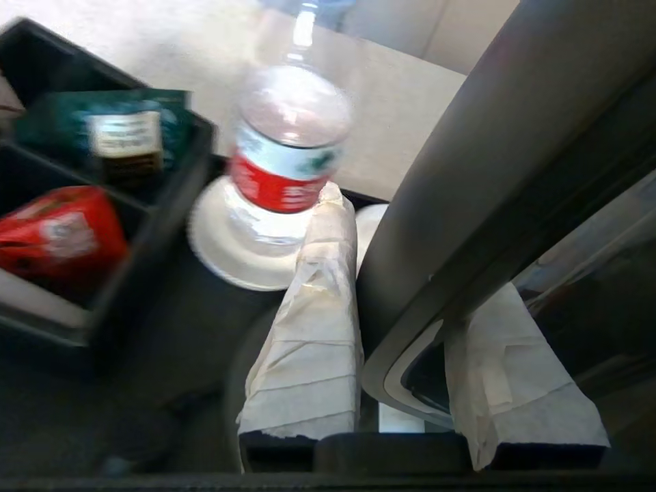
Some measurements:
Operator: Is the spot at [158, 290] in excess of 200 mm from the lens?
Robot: Yes
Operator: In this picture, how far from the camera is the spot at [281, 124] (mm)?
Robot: 219 mm
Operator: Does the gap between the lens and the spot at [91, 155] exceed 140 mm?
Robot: Yes
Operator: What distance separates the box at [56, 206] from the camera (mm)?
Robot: 235 mm
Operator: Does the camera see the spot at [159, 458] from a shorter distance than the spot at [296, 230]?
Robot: Yes
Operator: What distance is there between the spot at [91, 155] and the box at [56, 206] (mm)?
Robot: 51 mm
